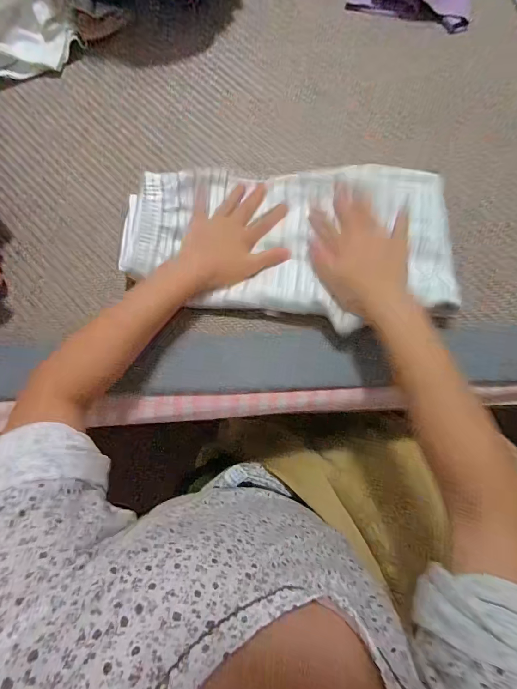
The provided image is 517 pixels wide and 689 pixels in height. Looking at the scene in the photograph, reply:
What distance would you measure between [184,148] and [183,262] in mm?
162

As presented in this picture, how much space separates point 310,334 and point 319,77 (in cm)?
32.2

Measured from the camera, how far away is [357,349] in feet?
1.159

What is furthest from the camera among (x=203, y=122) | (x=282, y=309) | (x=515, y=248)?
(x=203, y=122)

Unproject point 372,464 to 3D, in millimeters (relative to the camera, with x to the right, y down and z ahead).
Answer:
(133, 143, 416)

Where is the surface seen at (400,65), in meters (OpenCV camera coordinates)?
(0.168, -0.332, 0.452)

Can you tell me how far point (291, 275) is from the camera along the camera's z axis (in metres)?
0.353

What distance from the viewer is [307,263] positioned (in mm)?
357

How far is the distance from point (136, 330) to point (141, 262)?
0.236ft

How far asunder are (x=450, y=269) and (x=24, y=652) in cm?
40.4

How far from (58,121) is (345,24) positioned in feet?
1.217

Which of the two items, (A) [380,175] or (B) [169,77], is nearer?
(A) [380,175]

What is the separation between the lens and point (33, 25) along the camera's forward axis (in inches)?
17.34

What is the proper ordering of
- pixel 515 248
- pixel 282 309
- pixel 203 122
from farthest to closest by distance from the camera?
1. pixel 203 122
2. pixel 515 248
3. pixel 282 309

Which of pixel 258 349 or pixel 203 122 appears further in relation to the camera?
pixel 203 122

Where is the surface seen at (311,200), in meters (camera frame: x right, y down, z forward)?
(0.054, -0.149, 0.381)

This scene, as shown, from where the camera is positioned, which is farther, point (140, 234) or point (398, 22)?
point (398, 22)

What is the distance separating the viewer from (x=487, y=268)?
1.228 ft

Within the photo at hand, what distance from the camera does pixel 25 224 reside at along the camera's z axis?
38.8 cm

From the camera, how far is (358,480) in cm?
41.8

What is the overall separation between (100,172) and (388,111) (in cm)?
34.1

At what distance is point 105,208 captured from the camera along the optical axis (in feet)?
1.293

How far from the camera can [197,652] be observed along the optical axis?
14.3 centimetres
